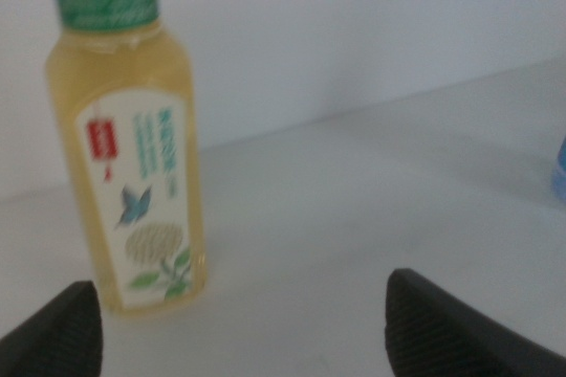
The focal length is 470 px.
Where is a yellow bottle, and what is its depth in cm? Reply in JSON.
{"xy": [117, 63], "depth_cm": 19.6}
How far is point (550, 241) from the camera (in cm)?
30.4
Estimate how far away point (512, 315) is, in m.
0.258
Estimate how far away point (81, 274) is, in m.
0.305
